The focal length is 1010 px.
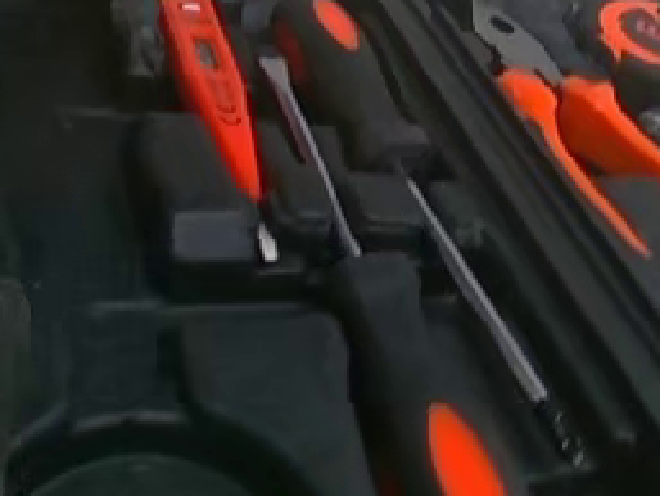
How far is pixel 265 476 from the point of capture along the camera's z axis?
0.188 m

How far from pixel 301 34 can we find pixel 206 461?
0.154 m

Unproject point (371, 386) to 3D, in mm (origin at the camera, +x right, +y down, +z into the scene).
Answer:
(8, 27, 206)

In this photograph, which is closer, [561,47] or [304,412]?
[304,412]

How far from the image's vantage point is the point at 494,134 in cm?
28.1

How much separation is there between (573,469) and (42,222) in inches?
5.18

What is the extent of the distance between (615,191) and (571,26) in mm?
98

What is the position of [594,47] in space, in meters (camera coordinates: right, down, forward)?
(0.090, -0.069, 0.346)

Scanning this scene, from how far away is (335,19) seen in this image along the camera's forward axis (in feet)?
1.007

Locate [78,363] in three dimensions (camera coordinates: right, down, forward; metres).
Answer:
(-0.050, 0.023, 0.202)

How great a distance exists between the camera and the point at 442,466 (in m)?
0.189

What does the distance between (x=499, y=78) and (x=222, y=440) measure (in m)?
0.165

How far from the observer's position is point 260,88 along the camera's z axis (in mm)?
289

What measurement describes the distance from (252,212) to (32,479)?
84mm

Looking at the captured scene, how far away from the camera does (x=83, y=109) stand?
0.276 m

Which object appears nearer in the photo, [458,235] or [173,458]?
[173,458]

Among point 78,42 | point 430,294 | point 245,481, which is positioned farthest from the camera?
point 78,42

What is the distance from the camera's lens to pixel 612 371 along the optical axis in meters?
0.222

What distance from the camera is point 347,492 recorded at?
0.605 feet

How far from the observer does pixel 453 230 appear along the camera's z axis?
0.838 feet

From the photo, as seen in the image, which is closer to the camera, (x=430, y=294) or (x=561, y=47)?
(x=430, y=294)

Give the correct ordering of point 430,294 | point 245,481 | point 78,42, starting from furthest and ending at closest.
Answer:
1. point 78,42
2. point 430,294
3. point 245,481
